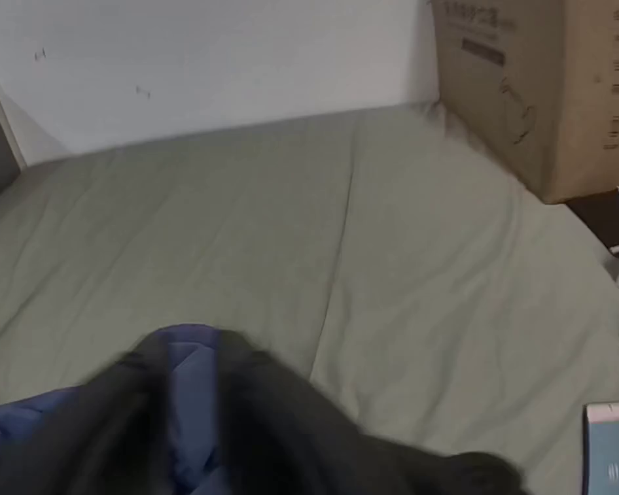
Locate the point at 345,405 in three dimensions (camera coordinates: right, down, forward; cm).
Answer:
(4.6, 16.7, 38.4)

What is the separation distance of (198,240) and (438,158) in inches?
21.01

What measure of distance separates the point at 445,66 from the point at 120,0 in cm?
98.2

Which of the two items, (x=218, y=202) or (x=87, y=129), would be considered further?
(x=87, y=129)

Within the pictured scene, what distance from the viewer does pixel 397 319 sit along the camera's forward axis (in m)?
0.47

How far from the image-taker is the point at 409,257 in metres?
0.56

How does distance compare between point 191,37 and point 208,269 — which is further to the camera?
point 191,37

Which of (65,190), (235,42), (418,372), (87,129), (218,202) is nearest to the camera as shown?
(418,372)

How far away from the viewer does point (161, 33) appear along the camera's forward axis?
2.928 ft

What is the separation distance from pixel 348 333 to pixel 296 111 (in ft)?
2.68

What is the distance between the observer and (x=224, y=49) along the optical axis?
3.114ft

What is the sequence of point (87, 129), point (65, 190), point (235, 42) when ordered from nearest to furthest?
point (65, 190) < point (235, 42) < point (87, 129)

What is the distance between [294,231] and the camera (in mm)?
626

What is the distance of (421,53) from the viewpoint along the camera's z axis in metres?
1.01

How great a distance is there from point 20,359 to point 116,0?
1000mm

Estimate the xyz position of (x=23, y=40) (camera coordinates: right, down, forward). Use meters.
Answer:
(-0.902, -0.675, 0.817)

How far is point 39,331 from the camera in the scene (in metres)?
0.46

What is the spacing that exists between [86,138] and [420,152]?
41.75 inches

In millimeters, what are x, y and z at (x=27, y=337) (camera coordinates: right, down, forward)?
(-410, 159, 442)

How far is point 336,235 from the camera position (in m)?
0.61

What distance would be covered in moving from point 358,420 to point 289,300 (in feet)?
0.64

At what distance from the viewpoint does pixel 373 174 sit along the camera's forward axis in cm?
75.7

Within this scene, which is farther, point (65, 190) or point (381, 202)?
point (65, 190)
